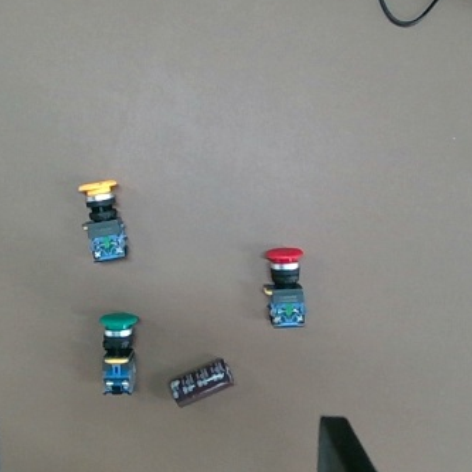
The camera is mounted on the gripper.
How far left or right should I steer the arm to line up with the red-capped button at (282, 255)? 0.099 metres to the right
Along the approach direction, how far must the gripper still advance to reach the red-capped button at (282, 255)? 0.391 metres
